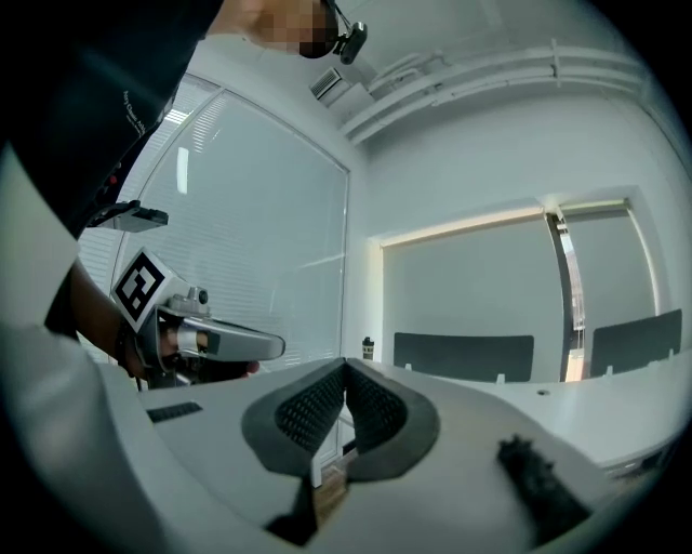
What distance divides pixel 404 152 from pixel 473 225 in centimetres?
100.5

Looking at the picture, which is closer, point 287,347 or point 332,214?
point 287,347

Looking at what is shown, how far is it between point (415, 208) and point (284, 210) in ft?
3.118

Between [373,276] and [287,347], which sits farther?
[373,276]

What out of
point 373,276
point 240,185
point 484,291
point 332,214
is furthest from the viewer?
point 373,276

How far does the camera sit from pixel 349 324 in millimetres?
1116

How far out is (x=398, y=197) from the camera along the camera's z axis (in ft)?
4.216

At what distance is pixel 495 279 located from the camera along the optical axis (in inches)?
32.31

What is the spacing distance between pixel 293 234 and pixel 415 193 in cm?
100.5

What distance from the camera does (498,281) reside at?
80.5cm

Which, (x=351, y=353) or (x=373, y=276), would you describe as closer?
(x=351, y=353)

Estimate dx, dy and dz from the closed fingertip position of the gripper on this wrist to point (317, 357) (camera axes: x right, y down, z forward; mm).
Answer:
(-170, 427, 808)

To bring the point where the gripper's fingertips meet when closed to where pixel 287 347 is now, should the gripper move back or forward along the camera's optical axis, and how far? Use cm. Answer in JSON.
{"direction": "forward", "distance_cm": 69.5}

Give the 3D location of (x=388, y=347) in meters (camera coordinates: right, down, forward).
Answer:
(0.335, 0.563, 1.227)

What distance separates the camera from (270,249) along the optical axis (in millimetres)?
819

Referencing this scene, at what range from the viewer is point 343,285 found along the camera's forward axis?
3.710 feet

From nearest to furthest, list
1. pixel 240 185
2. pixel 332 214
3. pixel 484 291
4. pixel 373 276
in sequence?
pixel 240 185 < pixel 484 291 < pixel 332 214 < pixel 373 276

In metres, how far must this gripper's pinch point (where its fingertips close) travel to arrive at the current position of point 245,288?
0.768

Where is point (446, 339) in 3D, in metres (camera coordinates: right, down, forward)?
(0.563, 0.350, 0.813)

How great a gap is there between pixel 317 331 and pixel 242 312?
0.440m

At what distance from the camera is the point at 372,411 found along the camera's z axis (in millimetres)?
79

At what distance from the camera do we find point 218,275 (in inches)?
24.81

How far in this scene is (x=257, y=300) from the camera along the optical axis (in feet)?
2.430

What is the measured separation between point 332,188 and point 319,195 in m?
0.167

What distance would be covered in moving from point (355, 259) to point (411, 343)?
2.350 feet

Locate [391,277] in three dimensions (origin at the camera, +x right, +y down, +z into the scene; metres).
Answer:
(0.378, 0.000, 1.338)

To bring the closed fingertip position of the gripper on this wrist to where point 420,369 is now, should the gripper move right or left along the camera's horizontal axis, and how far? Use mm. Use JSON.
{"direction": "right", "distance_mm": 456}
